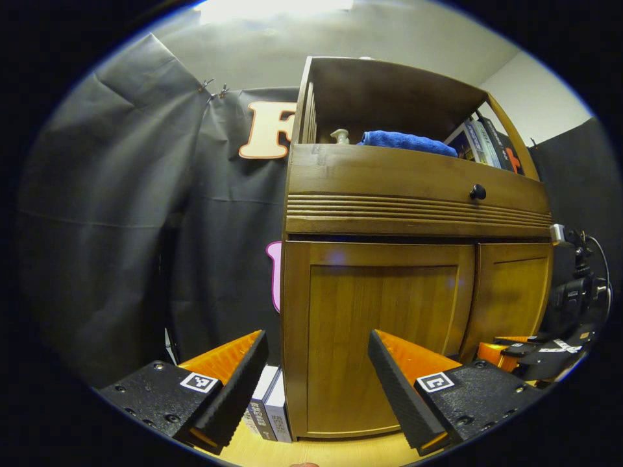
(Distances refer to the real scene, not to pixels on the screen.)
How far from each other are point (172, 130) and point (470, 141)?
35.84 inches

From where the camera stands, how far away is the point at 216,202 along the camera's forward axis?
2.028 feet

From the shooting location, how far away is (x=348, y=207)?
251 mm

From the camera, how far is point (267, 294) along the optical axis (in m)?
0.615

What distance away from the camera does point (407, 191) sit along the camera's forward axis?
0.830ft

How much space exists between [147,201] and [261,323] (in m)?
0.526

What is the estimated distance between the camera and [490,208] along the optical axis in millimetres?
237

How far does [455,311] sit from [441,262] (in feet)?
0.315

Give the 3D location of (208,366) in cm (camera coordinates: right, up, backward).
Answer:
(-5.9, -8.4, -8.3)

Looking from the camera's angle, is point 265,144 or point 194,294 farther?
point 265,144

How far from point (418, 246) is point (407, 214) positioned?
0.050 metres

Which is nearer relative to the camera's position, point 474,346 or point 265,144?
point 474,346

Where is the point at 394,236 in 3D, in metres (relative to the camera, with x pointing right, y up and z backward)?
(0.106, -0.004, -0.252)

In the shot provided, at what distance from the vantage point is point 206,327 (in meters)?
0.533

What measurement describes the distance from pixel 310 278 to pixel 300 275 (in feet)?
0.043

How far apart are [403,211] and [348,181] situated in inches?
3.32

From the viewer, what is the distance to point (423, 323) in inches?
9.52

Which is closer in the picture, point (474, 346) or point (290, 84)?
point (474, 346)

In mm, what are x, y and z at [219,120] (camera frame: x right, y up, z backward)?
(-369, 507, -653)

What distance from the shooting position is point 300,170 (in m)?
0.265

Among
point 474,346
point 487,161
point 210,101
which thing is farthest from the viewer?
point 210,101

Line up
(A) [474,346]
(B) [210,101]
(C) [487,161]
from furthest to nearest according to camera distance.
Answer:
(B) [210,101] > (C) [487,161] > (A) [474,346]

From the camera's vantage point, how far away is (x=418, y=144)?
0.295 metres
